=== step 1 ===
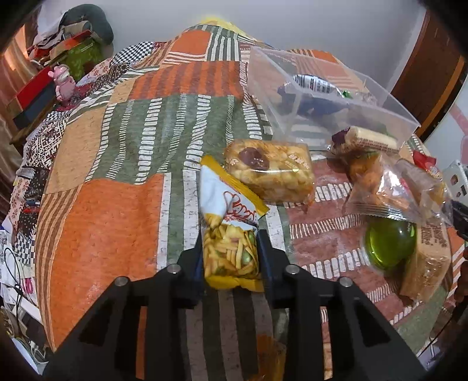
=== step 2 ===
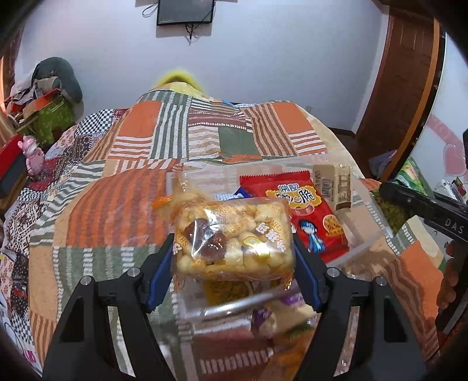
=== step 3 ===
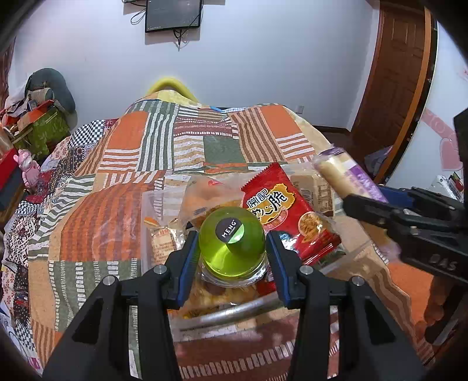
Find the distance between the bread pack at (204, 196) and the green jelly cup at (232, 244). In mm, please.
77 mm
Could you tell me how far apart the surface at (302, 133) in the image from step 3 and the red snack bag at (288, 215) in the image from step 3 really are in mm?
470 mm
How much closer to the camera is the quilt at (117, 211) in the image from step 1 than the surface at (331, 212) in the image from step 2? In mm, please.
28 mm
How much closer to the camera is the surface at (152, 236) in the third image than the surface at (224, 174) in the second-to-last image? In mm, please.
166 mm
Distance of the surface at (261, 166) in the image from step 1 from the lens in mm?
137 mm
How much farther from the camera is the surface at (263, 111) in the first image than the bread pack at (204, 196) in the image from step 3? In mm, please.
54 mm
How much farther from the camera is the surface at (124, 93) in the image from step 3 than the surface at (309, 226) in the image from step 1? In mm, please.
950 mm
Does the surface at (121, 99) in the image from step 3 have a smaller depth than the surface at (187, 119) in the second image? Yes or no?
No
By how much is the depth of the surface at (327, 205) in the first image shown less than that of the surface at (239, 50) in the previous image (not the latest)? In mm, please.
950 mm
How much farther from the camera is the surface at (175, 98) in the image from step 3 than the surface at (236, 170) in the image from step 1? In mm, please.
511 mm
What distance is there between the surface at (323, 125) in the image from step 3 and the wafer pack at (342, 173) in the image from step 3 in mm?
2129 mm
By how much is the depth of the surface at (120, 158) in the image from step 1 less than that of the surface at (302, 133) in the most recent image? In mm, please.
370 mm
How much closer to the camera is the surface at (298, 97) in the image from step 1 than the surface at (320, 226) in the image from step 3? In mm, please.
24 mm
